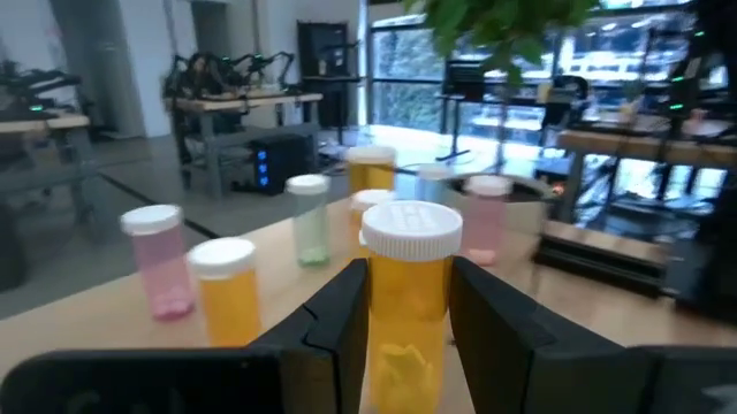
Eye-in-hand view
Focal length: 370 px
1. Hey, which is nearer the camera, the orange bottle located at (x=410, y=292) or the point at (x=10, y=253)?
The orange bottle located at (x=410, y=292).
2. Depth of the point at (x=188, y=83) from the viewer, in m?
About 3.25 m.
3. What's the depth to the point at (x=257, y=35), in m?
About 4.16 m.
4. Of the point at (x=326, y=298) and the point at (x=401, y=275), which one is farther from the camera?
The point at (x=401, y=275).
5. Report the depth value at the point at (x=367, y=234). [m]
About 0.10 m.
